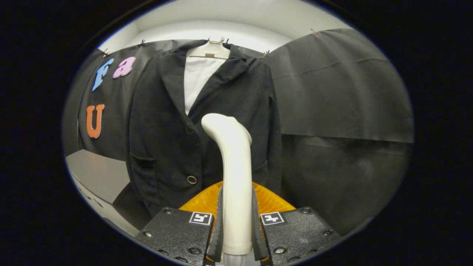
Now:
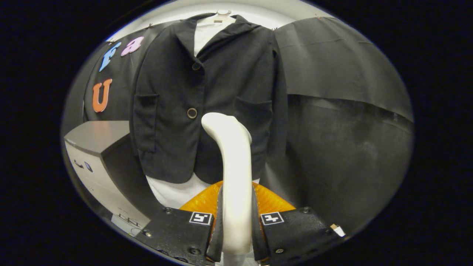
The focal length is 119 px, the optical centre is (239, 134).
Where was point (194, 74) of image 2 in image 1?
[187, 140]
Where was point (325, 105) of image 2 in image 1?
[318, 143]
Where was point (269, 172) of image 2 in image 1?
hidden
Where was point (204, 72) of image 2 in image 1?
[198, 138]
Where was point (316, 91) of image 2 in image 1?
[309, 129]
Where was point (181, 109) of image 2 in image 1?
[181, 175]
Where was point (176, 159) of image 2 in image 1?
hidden
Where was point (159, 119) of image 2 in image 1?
[160, 180]
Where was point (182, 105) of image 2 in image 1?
[181, 172]
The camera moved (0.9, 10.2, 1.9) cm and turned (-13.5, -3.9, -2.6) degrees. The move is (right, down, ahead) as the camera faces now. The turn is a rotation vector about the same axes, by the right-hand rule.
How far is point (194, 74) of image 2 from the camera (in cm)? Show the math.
Match in image 1: (187, 140)
Lens distortion: too large to triangulate
Depth ≈ 20.6 cm
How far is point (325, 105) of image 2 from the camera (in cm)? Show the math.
Match in image 1: (318, 143)
Lens distortion: too large to triangulate
Depth ≈ 39.1 cm
